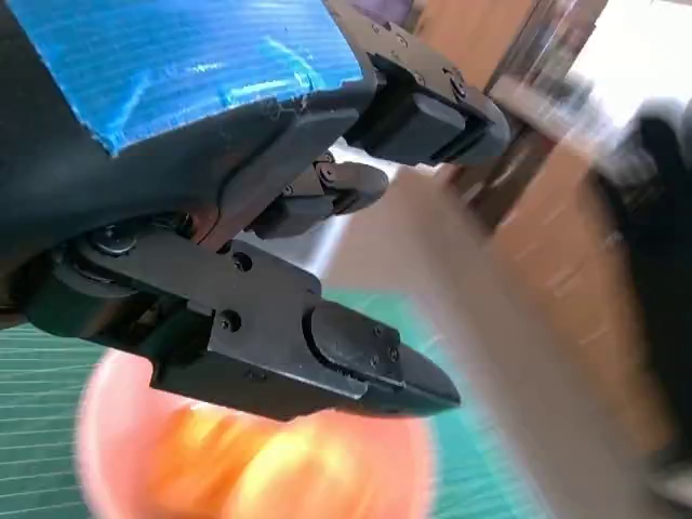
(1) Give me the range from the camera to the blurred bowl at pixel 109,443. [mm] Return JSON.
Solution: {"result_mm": 206}
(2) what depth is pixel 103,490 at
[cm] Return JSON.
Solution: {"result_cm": 17.5}
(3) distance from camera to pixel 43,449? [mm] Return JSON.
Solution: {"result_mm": 267}
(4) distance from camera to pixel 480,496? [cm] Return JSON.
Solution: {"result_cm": 36.4}
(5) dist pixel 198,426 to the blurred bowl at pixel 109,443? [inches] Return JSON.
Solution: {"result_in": 3.0}
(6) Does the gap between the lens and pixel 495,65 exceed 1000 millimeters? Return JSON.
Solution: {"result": true}
